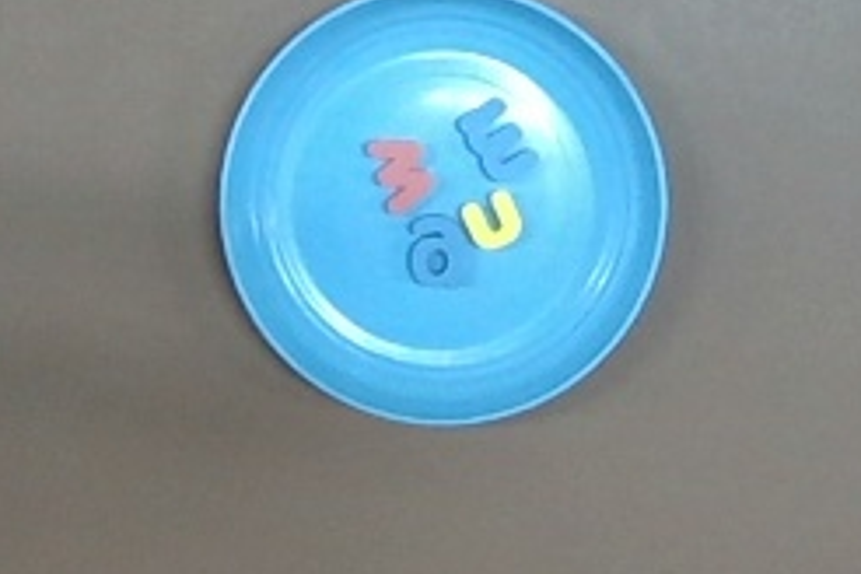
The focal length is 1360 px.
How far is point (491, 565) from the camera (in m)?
0.640
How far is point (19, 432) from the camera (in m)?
0.638
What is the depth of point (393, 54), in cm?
61.1
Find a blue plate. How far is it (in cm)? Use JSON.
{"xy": [446, 173], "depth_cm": 61.6}
